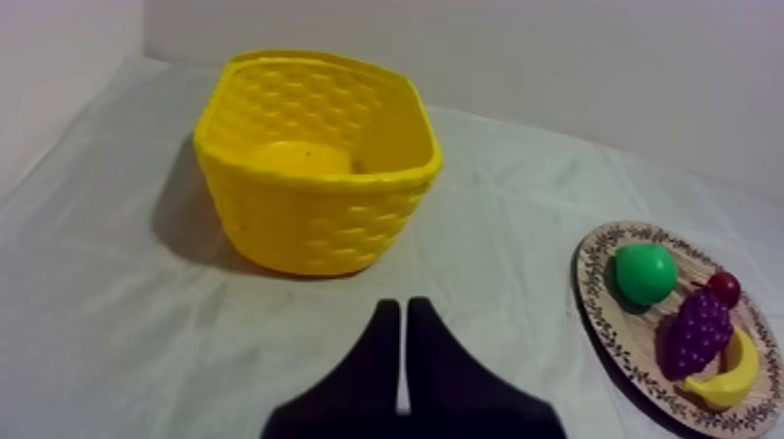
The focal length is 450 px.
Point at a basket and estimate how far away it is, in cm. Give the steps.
Position in the image: (314, 220)
Endpoints: (198, 126), (419, 199)
Size in pixels = sqrt((419 - 198)^2 + (199 - 126)^2) = 233 px
Physical size ≈ 17.6 cm
Depth = focal length * physical size / size in pixels = 450 * 17.6 / 233 = 34.0 cm
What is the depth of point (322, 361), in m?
0.31
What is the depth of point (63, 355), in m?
0.25
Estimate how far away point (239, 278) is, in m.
0.35
